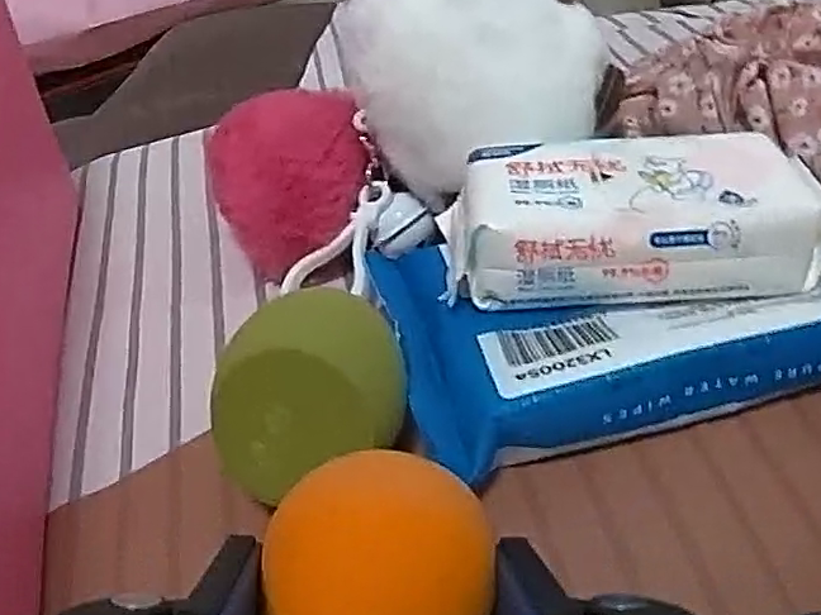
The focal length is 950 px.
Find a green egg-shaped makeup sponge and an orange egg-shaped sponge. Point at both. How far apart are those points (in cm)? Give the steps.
Green egg-shaped makeup sponge: pixel (312, 384), depth ≈ 17.8 cm
Orange egg-shaped sponge: pixel (375, 554), depth ≈ 13.6 cm
Difference across the image ≈ 2.6 cm
Depth difference = 17.8 - 13.6 = 4.2 cm
Total distance = sqrt(difference across the image^2 + depth difference^2) = sqrt(2.6^2 + 4.2^2) = 4.9 cm
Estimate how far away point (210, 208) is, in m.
0.310
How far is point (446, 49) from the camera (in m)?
0.224
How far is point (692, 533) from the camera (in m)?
0.171
